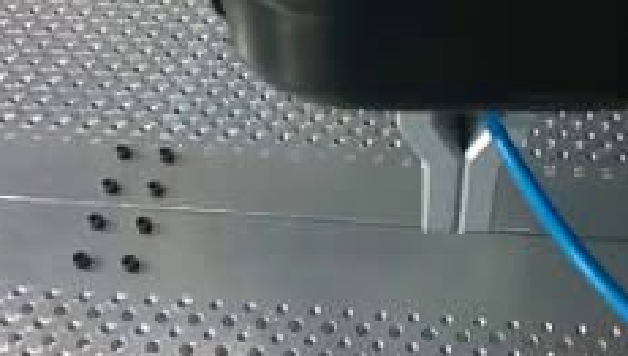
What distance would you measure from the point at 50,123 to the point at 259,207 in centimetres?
17.3

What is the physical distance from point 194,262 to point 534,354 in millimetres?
216

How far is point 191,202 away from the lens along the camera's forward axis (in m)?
0.560

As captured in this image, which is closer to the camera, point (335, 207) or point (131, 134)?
point (335, 207)

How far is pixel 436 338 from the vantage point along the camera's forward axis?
484mm

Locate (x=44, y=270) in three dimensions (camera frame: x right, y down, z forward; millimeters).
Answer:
(-165, 57, 532)

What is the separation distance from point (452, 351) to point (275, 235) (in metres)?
0.138

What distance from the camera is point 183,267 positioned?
1.729 feet

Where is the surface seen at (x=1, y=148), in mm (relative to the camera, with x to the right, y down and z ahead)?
(-215, -21, 601)

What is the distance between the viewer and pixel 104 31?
677mm

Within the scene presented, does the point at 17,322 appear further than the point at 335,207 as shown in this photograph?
No

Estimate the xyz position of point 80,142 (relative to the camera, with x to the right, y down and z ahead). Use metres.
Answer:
(-0.163, -0.025, 0.600)

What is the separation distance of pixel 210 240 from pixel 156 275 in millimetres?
40

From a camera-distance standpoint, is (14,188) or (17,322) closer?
(17,322)

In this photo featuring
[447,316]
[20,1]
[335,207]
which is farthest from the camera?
[20,1]

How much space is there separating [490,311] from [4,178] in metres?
0.337

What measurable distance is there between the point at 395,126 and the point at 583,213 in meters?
0.149

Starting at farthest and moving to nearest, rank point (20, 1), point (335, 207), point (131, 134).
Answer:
point (20, 1) → point (131, 134) → point (335, 207)

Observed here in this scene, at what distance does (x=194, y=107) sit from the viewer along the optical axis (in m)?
0.618

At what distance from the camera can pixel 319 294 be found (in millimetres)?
508

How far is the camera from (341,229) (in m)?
0.538

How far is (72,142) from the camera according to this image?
1.971 feet

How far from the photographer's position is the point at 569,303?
0.493m
